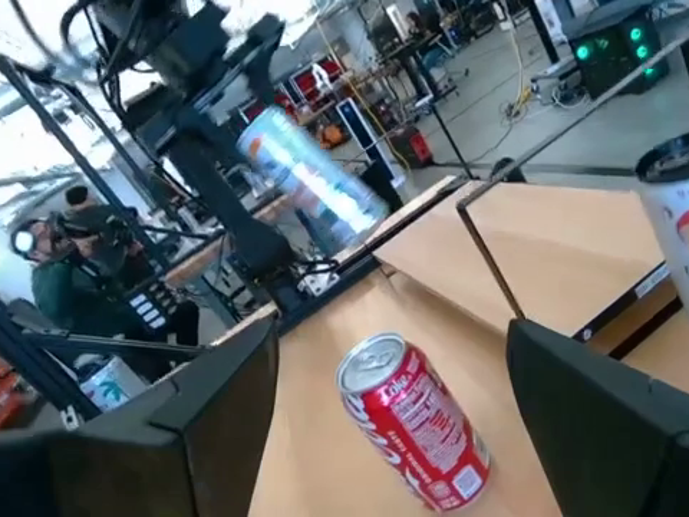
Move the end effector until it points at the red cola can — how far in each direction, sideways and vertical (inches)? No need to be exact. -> right 1 in, down 5 in
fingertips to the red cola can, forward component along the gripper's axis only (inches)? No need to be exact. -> 6 in
